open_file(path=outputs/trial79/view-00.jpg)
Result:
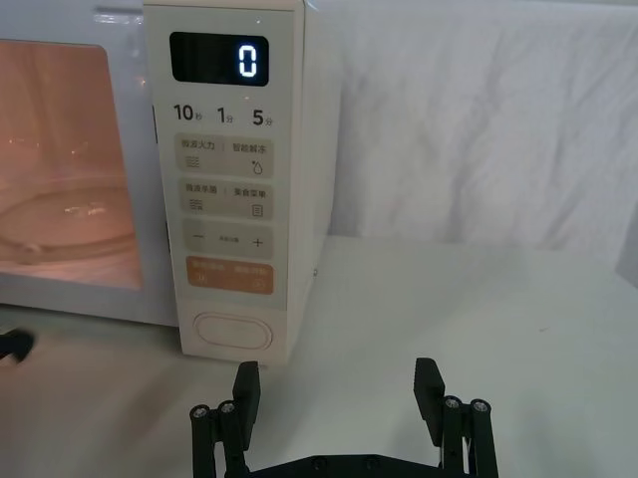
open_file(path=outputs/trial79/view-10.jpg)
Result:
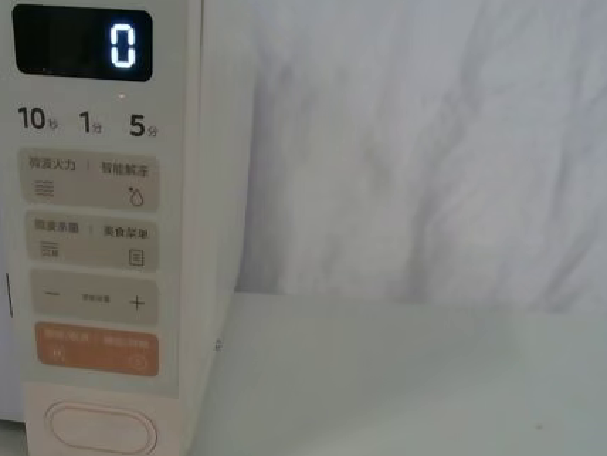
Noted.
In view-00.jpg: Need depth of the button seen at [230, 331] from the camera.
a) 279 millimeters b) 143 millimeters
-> a)
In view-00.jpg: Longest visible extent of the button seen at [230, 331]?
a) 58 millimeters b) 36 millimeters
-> a)
